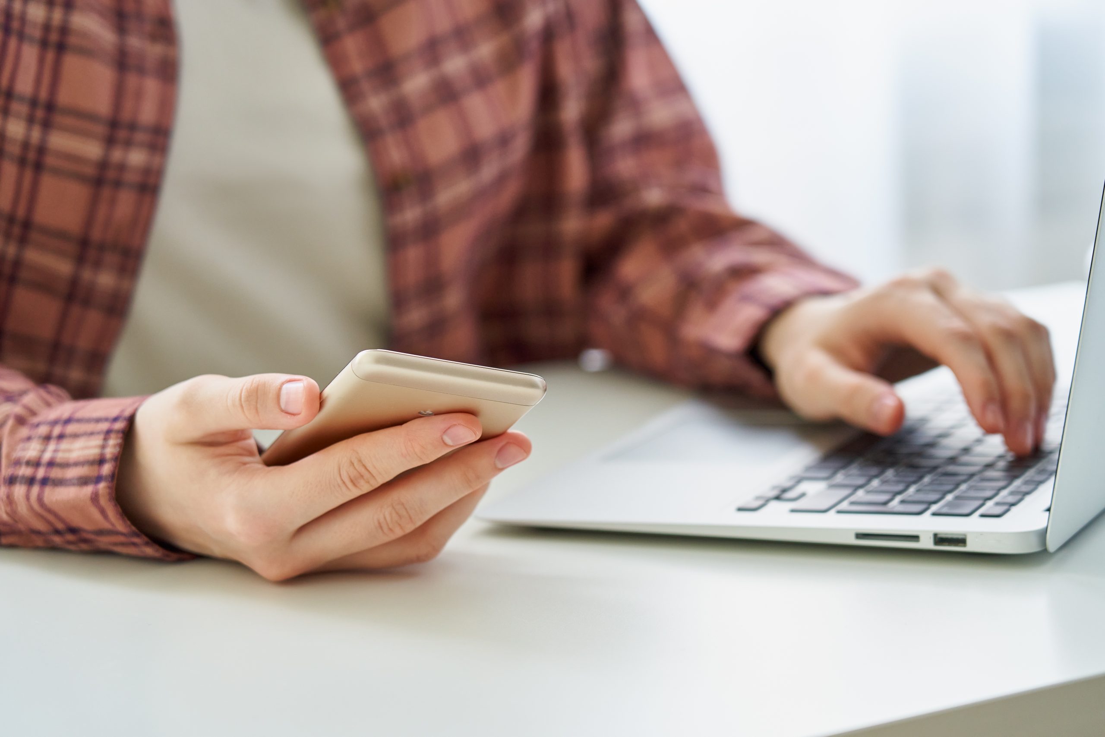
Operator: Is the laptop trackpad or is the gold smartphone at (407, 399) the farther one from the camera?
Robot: the laptop trackpad
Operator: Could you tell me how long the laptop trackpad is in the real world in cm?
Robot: 11.2 centimeters
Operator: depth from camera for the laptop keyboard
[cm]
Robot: 51.3 centimeters
